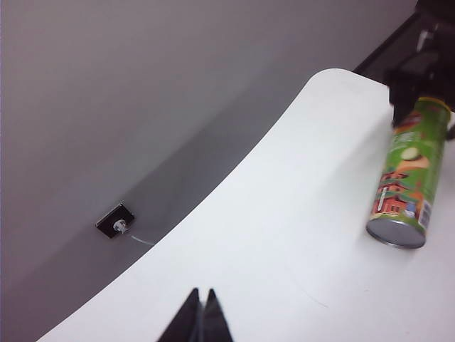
Operator: To grab the can at <409, 182>, do I steer left or right?
Robot: Right
Operator: what depth is the can at <409, 182> at
Robot: 401 mm
